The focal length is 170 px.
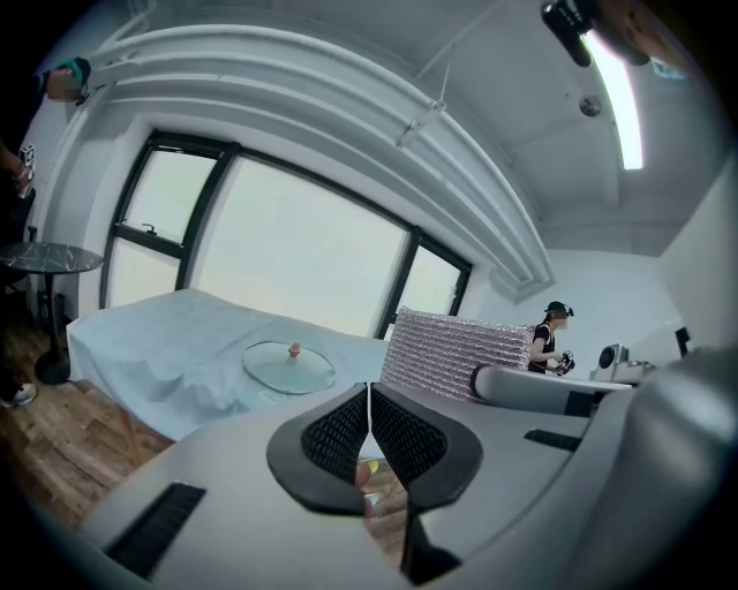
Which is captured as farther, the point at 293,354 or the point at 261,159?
the point at 261,159

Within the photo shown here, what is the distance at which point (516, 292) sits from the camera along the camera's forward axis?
2097 millimetres

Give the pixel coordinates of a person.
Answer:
(549,340)

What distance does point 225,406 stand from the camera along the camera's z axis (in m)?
0.27

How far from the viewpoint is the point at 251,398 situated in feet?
1.04

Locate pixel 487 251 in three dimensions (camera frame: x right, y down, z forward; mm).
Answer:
(1288, -490, 1643)

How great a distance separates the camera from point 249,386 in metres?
0.35

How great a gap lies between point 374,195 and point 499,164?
1.67 m

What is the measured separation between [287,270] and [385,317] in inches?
36.67

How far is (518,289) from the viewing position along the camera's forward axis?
2.12 metres

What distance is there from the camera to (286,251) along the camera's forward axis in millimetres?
1268

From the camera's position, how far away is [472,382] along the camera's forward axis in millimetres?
108

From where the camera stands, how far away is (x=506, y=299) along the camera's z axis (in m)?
1.99

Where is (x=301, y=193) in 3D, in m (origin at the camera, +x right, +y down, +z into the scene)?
(-0.538, -0.839, 1.229)

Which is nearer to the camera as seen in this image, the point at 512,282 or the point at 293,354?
the point at 293,354

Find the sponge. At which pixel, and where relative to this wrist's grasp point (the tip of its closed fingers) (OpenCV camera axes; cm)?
(461, 352), offset (6.6, -0.9, 1.5)

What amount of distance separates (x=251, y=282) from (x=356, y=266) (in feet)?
2.85

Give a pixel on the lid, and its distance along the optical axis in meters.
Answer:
(290, 368), 0.509 meters

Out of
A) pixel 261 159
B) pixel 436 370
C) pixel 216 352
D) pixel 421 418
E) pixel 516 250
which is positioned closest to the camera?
pixel 421 418

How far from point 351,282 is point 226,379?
1.23 m
